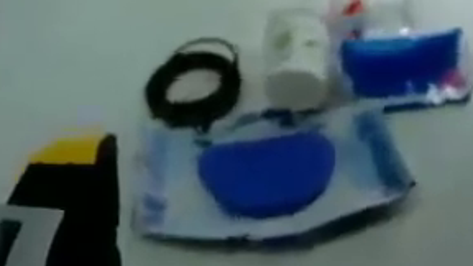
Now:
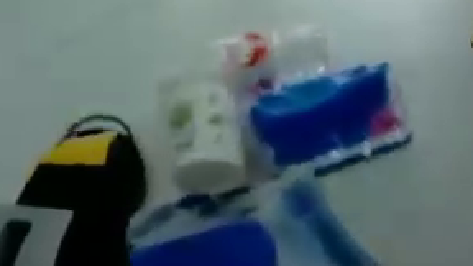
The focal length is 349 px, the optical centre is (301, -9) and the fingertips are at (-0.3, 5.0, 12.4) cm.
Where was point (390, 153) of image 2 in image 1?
[450, 104]
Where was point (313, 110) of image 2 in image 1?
[391, 54]
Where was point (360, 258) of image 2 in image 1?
[402, 176]
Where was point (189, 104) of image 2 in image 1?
[291, 31]
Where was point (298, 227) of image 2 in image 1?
[358, 145]
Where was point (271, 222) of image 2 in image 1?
[336, 138]
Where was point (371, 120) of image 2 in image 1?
[441, 75]
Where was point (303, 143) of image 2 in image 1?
[379, 81]
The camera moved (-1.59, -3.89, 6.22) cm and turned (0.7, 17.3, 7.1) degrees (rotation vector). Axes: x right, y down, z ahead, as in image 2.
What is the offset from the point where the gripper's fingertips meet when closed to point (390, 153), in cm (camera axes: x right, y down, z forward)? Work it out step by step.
In image 1: (450, 104)
Lens distortion: too large to triangulate
Depth by eye ≈ 27.5 cm
Right of the camera ≈ 7.7 cm
Down from the camera ≈ 14.1 cm
Offset = (right, down, depth) − fingertips = (7.7, 14.1, 27.5) − (-0.3, 5.0, 12.4) = (8.0, 9.1, 15.1) cm
Would the fingertips close on that exact spot? no
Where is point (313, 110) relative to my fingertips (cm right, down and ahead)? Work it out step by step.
In image 1: (391, 54)
Lens distortion: small
With the camera's turn undone = (391, 54) rotated by (-0.7, -17.3, -7.1) degrees = (291, 51)
Disparity in y = 51 − 110 = -59 px
Pixels from centre = 51 − (-9) = 60 px
Depth = (focal length × move down − pixels from centre × move ahead) / disparity = (349 × (-3.89) − 60 × 6.22) / (-59) = (-1357.61 − 373.2) / (-59) = -1730.81 / (-59) = 29.3 cm
Right of the camera ≈ 1.0 cm
Down from the camera ≈ 10.4 cm
Offset = (right, down, depth) − fingertips = (1.0, 10.4, 29.3) − (-0.3, 5.0, 12.4) = (1.3, 5.4, 16.9) cm
Would the fingertips close on that exact spot? no
